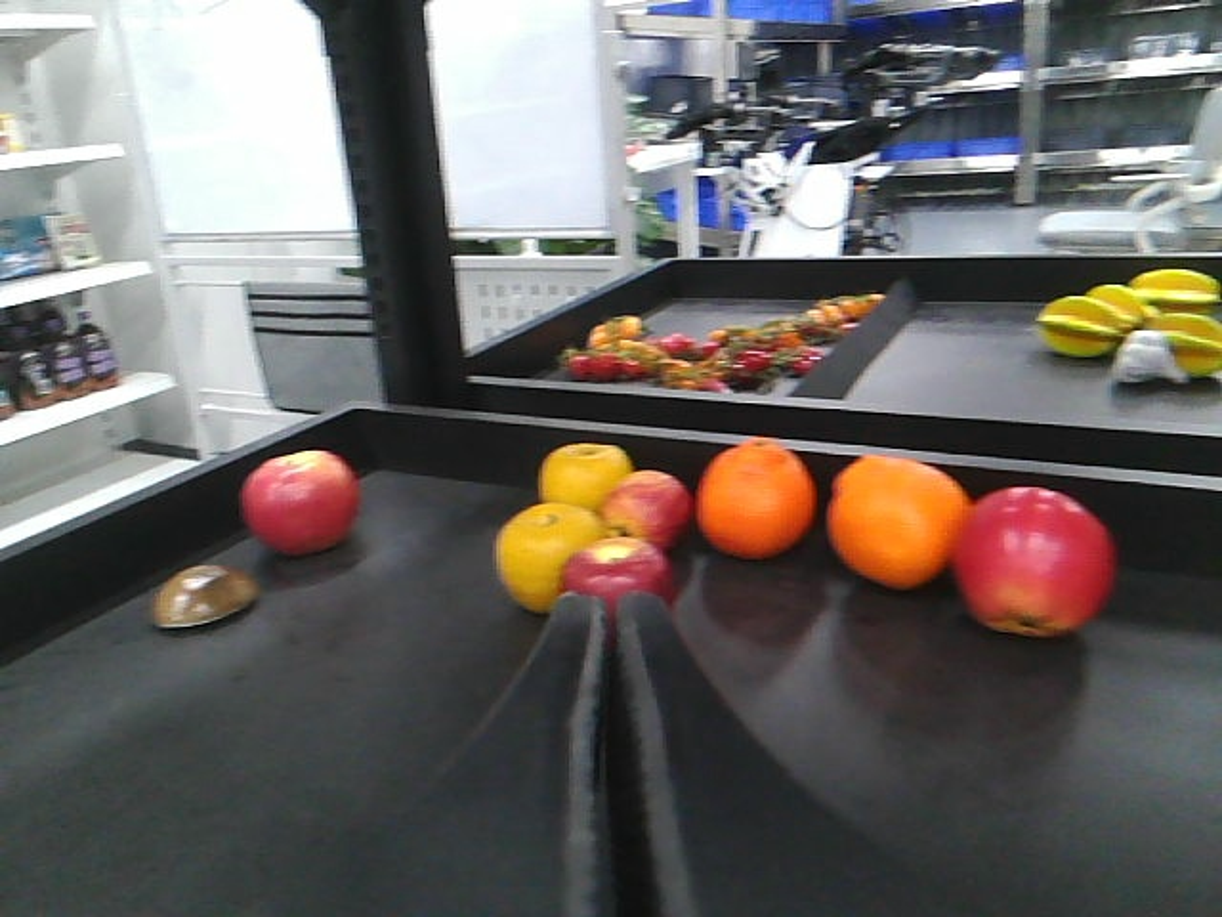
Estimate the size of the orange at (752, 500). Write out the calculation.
Real size ~ 9.5 cm
Opposite edges: (699, 527), (808, 473)
Size in the image = sqrt((808 - 699)**2 + (527 - 473)**2) = 122 px
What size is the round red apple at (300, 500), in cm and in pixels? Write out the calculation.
Real size ~ 8.8 cm
Opposite edges: (292, 452), (309, 552)
Size in the image = sqrt((309 - 292)**2 + (552 - 452)**2) = 101 px
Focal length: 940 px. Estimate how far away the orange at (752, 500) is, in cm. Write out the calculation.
Depth = focal length * real size / size in the image = 940 * 9.5 / 122 = 73.2 cm
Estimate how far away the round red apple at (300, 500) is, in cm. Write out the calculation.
Depth = focal length * real size / size in the image = 940 * 8.8 / 101 = 81.9 cm
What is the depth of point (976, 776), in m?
0.507
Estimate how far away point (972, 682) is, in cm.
58.0
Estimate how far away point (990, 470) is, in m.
0.713
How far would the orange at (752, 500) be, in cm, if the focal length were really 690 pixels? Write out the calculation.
Depth = focal length * real size / size in the image = 690 * 9.5 / 122 = 53.7 cm
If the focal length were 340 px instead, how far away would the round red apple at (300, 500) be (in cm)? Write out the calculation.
Depth = focal length * real size / size in the image = 340 * 8.8 / 101 = 29.6 cm
